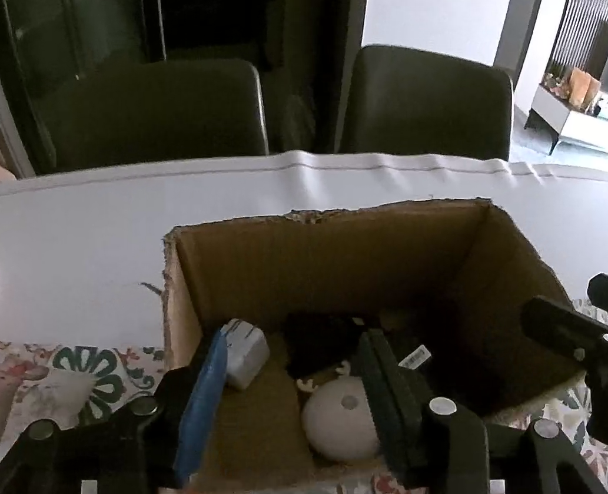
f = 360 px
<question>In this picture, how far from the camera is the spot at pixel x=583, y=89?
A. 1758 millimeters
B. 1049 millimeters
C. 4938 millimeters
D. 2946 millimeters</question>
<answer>A</answer>
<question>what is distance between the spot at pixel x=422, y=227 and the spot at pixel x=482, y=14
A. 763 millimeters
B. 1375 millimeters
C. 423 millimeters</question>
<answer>B</answer>
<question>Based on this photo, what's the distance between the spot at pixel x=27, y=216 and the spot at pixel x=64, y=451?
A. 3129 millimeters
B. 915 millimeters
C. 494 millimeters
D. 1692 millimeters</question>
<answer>C</answer>
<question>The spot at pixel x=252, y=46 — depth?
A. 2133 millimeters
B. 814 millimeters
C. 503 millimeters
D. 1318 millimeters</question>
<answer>D</answer>
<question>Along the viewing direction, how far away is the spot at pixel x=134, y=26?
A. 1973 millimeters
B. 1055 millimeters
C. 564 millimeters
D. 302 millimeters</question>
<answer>B</answer>
